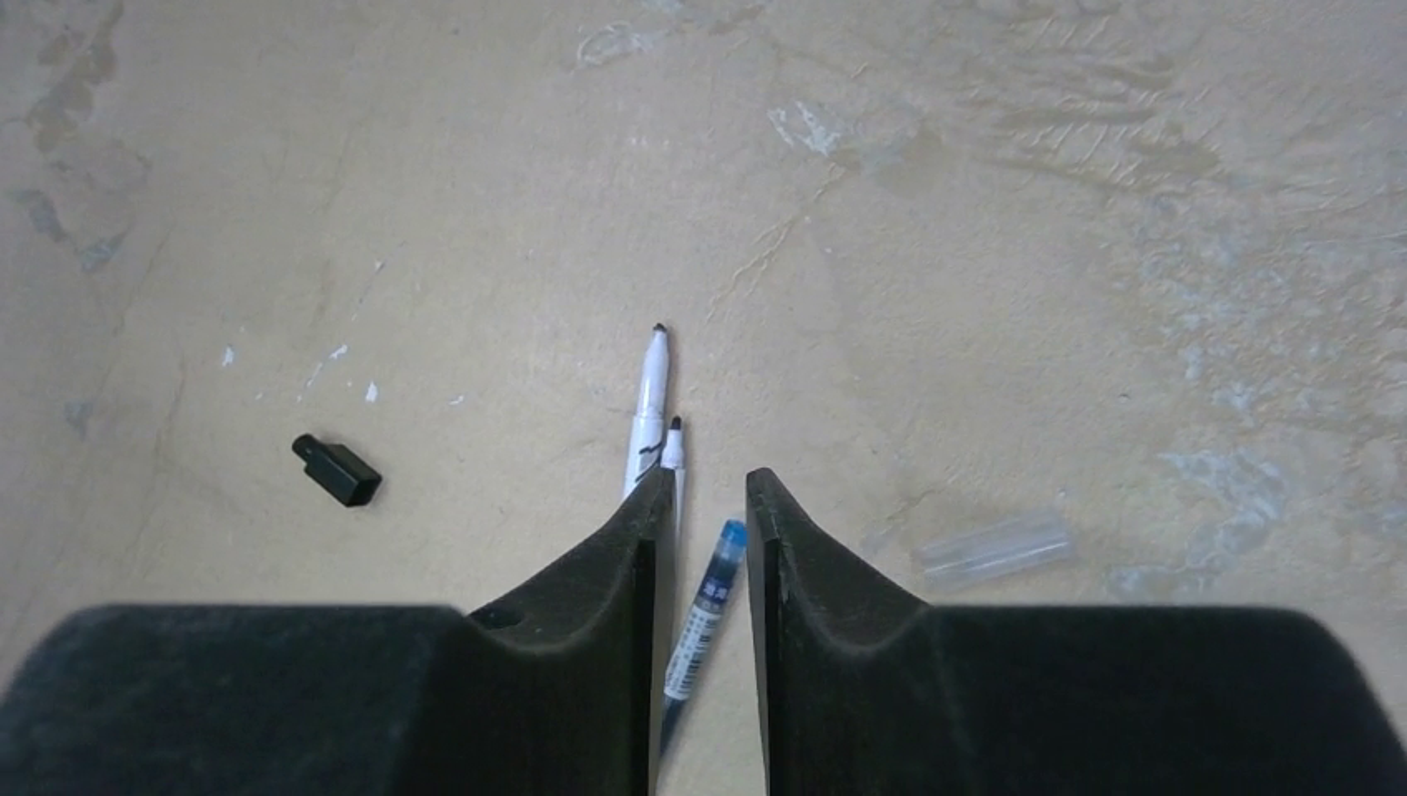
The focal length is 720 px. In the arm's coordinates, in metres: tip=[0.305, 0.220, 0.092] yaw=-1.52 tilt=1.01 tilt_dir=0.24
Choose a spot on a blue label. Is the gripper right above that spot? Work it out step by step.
Blue label: pixel (704, 614)
Where the gripper would land: (784, 479)
Offset right in the picture ≈ -0.025 m
Offset up in the picture ≈ -0.042 m
Picture right, in the arm's axes = (cos(yaw), sin(yaw)) = (cos(-1.52), sin(-1.52)) = (0.051, -0.999)
Picture up, in the arm's axes = (-sin(yaw), cos(yaw)) = (0.999, 0.051)
Move = offset right × picture right + offset up × picture up = -0.025 × (0.051, -0.999) + (-0.042) × (0.999, 0.051) = (-0.043, 0.023) m
New position = tip + move = (0.305, 0.220) + (-0.043, 0.023) = (0.262, 0.243) m
Distance to move = √((-0.043)² + 0.023²) = 0.049 m
Lined up (within 0.02 m)? 0.049 ≥ 0.02, so no
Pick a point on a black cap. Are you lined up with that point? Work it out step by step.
Black cap: pixel (337, 473)
Where the gripper would land: (784, 479)
Offset right in the picture ≈ -0.159 m
Offset up in the picture ≈ 0.003 m
Picture right, in the arm's axes = (cos(yaw), sin(yaw)) = (cos(-1.52), sin(-1.52)) = (0.051, -0.999)
Picture up, in the arm's axes = (-sin(yaw), cos(yaw)) = (0.999, 0.051)
Move = offset right × picture right + offset up × picture up = -0.159 × (0.051, -0.999) + 0.003 × (0.999, 0.051) = (-0.005, 0.159) m
New position = tip + move = (0.305, 0.220) + (-0.005, 0.159) = (0.300, 0.379) m
Distance to move = √((-0.005)² + 0.159²) = 0.159 m
Lined up (within 0.02 m)? 0.159 ≥ 0.02, so no
